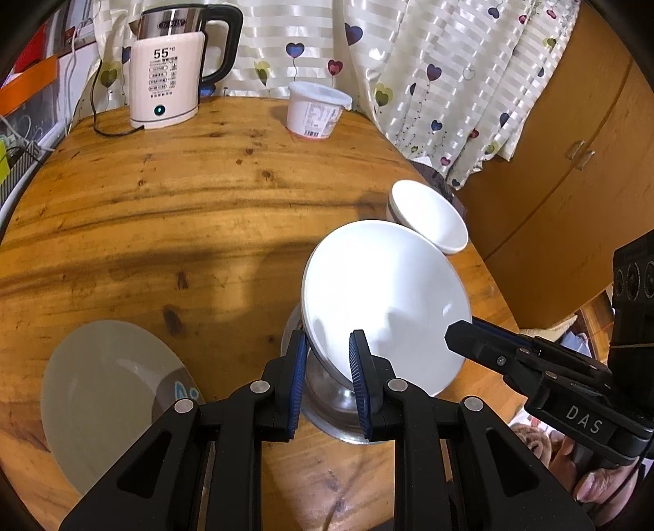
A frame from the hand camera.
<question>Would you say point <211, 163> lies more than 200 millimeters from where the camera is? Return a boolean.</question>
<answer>True</answer>
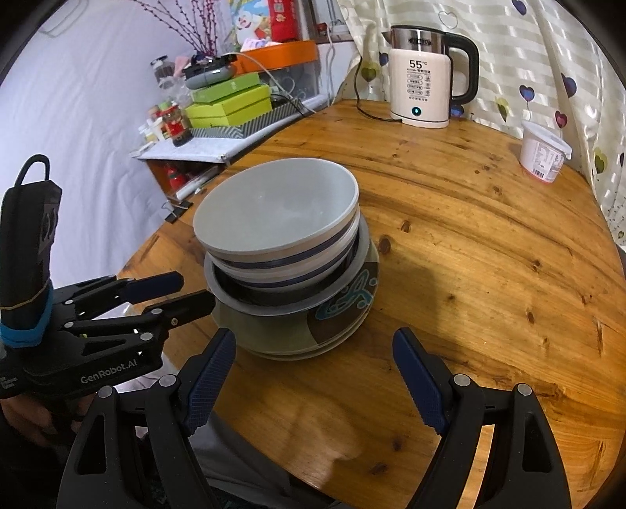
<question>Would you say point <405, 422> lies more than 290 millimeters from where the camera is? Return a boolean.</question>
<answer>False</answer>
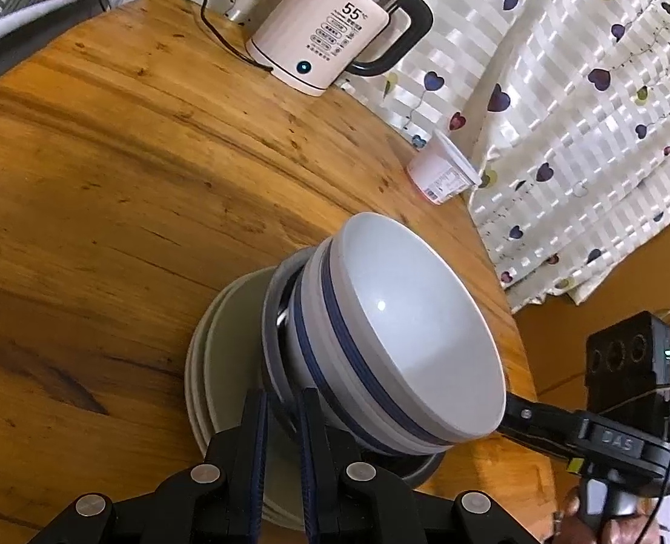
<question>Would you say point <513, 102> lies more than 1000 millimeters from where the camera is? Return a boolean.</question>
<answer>False</answer>
